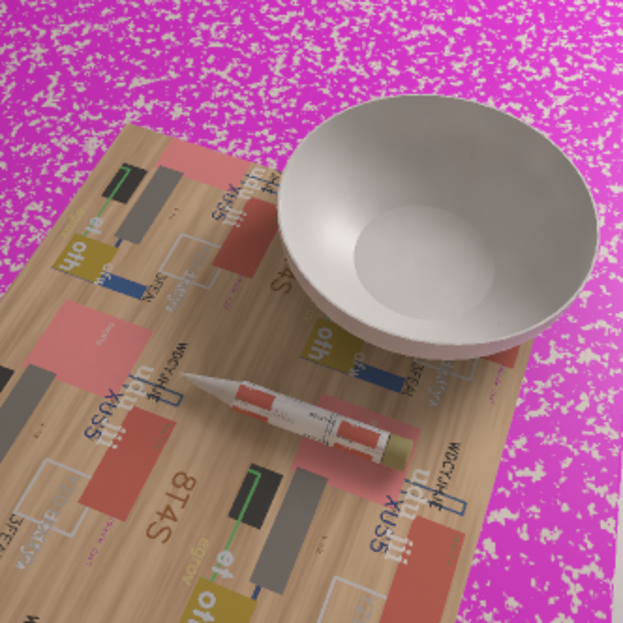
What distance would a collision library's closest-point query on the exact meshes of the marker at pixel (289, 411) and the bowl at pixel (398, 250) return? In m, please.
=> 0.04 meters
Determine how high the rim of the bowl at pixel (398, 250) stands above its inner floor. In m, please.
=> 0.05 meters
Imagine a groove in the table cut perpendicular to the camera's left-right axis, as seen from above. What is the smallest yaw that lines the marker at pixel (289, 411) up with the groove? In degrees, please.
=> 73°
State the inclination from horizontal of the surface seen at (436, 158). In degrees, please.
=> 36°
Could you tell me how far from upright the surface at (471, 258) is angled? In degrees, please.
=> 90°
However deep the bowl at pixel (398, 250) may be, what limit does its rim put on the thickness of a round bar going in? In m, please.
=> 0.17 meters
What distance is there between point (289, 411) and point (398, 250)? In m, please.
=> 0.13 meters
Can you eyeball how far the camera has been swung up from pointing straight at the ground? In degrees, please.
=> 33°
